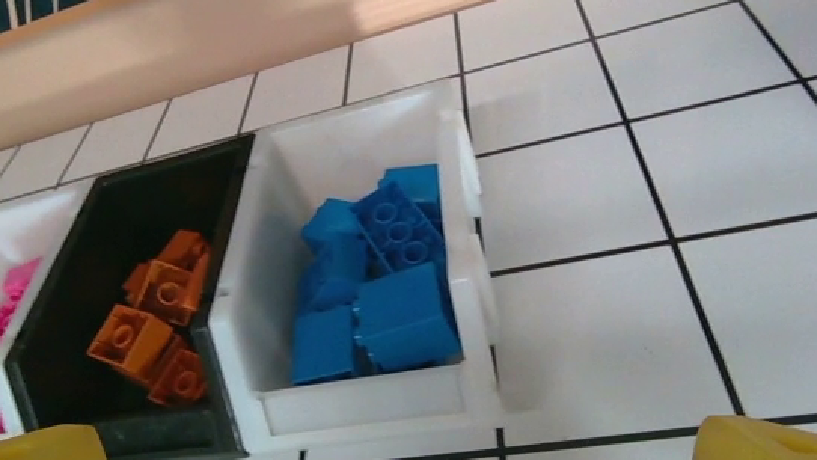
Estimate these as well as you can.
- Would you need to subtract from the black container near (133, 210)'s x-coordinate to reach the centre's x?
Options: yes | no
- no
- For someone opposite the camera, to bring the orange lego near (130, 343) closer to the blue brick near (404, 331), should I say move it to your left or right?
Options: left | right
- left
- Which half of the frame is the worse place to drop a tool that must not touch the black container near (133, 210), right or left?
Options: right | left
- left
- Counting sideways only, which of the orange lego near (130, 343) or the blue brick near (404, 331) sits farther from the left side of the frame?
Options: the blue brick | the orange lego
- the blue brick
